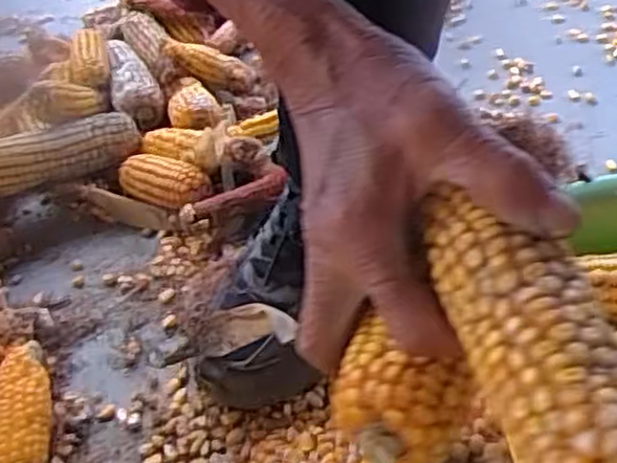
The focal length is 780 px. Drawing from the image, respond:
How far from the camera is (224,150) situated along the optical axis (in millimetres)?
687

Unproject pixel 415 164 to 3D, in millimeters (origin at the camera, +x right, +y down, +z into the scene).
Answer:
(37, -23, 269)

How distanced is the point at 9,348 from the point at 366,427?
1.209ft

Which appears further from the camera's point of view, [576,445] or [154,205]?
[154,205]

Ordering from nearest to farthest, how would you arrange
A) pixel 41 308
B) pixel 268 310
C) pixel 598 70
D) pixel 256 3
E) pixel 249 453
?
pixel 256 3 < pixel 268 310 < pixel 249 453 < pixel 41 308 < pixel 598 70

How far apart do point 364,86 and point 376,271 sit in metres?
0.066

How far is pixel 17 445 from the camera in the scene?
509 mm

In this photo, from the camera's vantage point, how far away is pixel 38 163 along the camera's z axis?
690 mm

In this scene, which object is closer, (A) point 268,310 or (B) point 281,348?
(A) point 268,310

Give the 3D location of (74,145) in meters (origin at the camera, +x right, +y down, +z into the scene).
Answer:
(-0.211, -0.080, 0.707)

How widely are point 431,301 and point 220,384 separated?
0.905ft

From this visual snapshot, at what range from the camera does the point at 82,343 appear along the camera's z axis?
61.1 cm

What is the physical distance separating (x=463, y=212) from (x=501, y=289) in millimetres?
33

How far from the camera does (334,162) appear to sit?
0.282 meters

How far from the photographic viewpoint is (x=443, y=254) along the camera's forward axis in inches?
10.53

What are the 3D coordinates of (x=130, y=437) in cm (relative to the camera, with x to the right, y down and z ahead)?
(-11.7, 13.4, 54.3)

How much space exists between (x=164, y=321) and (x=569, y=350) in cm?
43.1

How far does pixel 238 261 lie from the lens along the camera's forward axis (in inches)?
22.33

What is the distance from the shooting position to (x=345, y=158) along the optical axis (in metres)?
0.278

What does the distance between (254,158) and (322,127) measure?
1.342ft

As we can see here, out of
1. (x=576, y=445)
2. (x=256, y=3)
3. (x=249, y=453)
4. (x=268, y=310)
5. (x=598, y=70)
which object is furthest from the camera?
(x=598, y=70)

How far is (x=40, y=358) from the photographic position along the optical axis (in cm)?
57.6

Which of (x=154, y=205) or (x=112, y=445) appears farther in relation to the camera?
(x=154, y=205)
